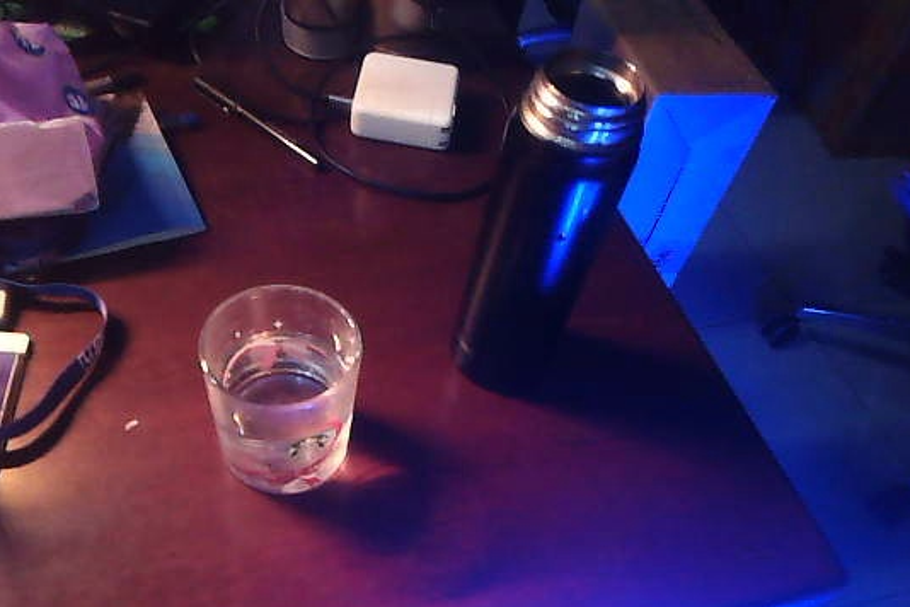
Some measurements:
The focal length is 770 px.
For the white charger to get to the thermos, it must be dragged across the image to the right.
If the robot picked up the thermos, it would carry it to the cup by moving it to the left in the frame.
The white charger is the target; the vertical direction the cup needs to travel in the image is up.
Along the image's vertical axis, the thermos is displaced from the cup in this direction: up.
the depth move for the white charger to reach the thermos, relative to the camera, is closer
